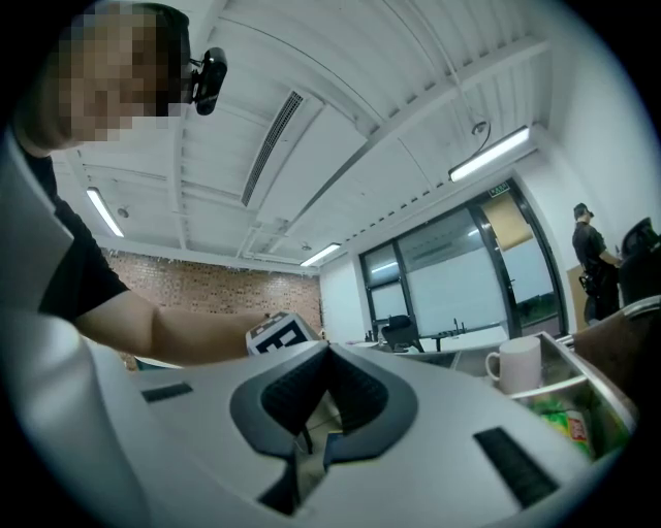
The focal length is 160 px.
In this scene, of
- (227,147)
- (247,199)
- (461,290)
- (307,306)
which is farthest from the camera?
(307,306)

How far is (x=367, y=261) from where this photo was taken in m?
3.547

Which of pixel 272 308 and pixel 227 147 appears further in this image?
pixel 272 308

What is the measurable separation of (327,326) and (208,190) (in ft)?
12.096

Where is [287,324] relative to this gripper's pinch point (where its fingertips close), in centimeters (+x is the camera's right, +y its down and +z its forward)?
(-3.8, 1.1, 4.6)

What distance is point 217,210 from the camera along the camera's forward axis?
6.723 feet

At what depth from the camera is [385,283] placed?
3.134 metres

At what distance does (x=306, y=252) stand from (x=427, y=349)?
3.120m

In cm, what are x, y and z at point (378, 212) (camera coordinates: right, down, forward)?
(87.7, -93.1, 277.4)

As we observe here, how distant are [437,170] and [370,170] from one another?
1108mm

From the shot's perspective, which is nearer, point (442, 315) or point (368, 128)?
point (368, 128)

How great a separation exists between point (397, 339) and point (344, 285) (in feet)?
6.288

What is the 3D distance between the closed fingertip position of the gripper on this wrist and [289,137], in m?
1.650

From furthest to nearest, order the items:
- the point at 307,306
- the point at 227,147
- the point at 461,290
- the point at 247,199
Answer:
the point at 307,306
the point at 461,290
the point at 247,199
the point at 227,147

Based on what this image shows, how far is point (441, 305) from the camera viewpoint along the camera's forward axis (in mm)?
2351

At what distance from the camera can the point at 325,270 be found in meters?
4.096

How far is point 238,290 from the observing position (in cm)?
307.4

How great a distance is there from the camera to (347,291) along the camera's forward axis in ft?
11.459

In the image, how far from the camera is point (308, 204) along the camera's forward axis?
218.2 centimetres

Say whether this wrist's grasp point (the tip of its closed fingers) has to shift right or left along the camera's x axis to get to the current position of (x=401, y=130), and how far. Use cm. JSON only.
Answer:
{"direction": "right", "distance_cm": 71.7}

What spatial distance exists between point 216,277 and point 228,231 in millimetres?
1130

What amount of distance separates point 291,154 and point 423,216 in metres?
2.516

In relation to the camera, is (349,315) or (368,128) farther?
(349,315)

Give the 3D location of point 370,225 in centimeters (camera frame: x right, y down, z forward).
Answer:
(79.6, -77.0, 310.8)

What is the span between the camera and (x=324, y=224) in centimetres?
283.0

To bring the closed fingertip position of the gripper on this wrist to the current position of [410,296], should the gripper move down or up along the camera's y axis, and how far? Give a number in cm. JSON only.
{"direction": "down", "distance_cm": 59.8}

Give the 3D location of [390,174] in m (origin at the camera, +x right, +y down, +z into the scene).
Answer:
(0.843, -1.252, 1.969)
